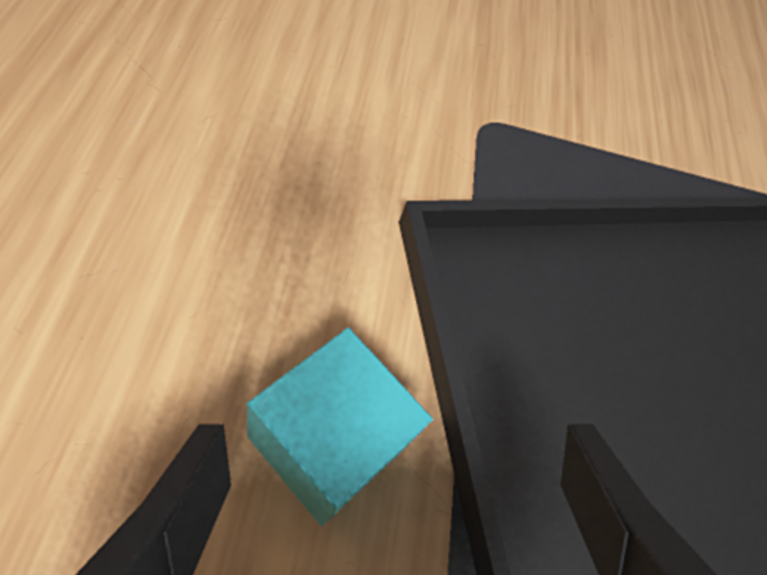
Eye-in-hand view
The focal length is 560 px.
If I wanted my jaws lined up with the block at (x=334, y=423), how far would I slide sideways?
Looks like 19 millimeters left.
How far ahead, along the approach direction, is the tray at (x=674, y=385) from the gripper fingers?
Approx. 103 millimeters.
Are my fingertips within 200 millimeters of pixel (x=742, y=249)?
no
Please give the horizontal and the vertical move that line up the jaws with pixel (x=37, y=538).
Move 115 millimeters left and 43 millimeters down.
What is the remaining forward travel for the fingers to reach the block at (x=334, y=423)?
It's 25 millimeters.
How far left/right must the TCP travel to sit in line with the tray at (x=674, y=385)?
128 millimeters right, roughly.
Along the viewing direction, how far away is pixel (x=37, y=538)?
Estimated at 180 millimeters.
